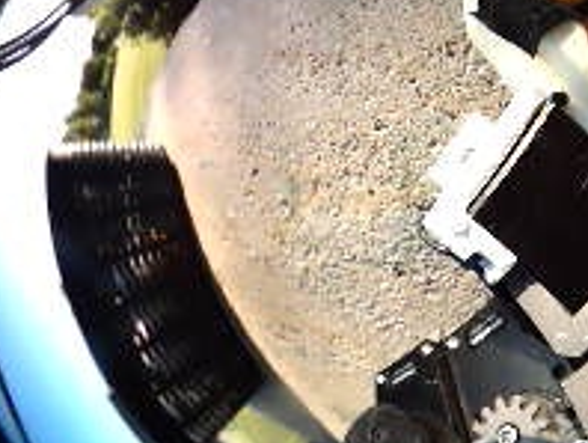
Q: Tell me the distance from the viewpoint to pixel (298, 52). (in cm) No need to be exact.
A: 10 cm, roughly.
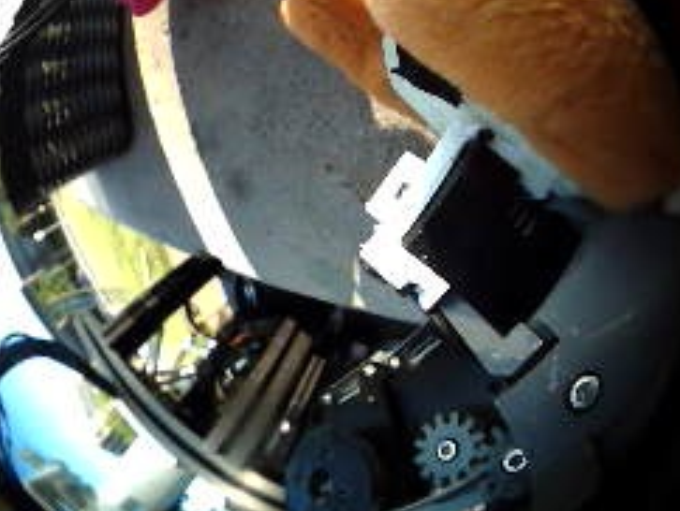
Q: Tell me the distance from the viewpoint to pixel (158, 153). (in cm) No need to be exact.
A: 14 cm, roughly.
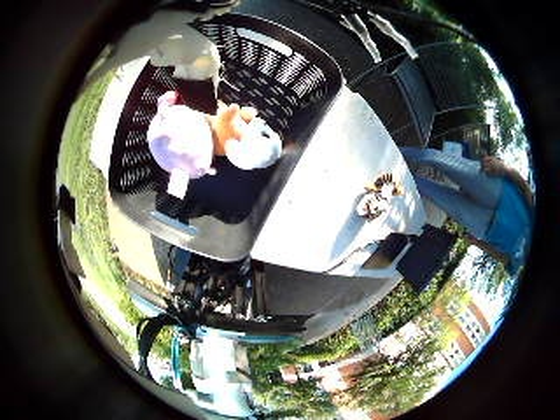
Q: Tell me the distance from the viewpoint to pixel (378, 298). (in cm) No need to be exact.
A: 253 cm, roughly.
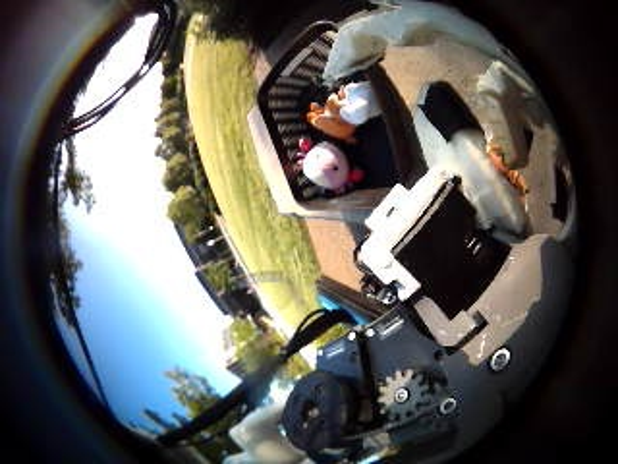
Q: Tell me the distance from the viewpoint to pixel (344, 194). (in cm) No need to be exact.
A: 38 cm, roughly.
